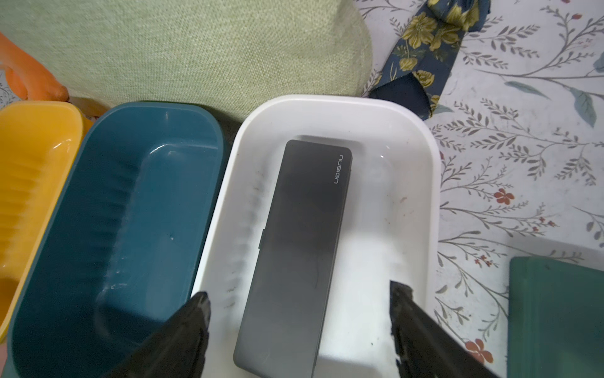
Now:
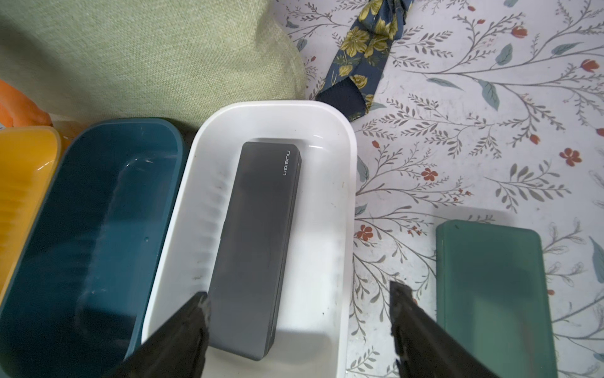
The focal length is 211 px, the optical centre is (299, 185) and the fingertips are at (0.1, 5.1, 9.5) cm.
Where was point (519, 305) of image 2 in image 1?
out of view
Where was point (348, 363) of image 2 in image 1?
out of view
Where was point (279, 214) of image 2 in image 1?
[329, 228]
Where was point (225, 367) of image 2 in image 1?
out of view
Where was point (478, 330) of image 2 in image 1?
out of view
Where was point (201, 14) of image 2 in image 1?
out of view
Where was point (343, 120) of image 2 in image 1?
[421, 125]
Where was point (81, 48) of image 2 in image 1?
[117, 15]
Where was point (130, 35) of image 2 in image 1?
[180, 2]
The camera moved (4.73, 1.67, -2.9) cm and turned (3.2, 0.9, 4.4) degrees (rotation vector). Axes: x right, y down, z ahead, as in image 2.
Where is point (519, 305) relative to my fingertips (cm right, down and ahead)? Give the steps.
In image 1: out of view, so can't triangulate
Estimated depth ~ 16.9 cm
Right of the camera ~ 17.7 cm
Down from the camera ~ 9.0 cm
From the fingertips = (right, down, depth) - fingertips = (17.7, 9.0, 16.9) - (0.1, 5.1, 9.5) = (17.6, 3.9, 7.4) cm
Between the fingers? no
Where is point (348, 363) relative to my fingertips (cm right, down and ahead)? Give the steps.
In image 1: out of view, so can't triangulate
Estimated depth ~ 19.5 cm
Right of the camera ~ 4.5 cm
Down from the camera ~ 15.3 cm
From the fingertips = (right, down, depth) - fingertips = (4.5, 15.3, 19.5) - (0.1, 5.1, 9.5) = (4.4, 10.2, 10.0) cm
Between the fingers? no
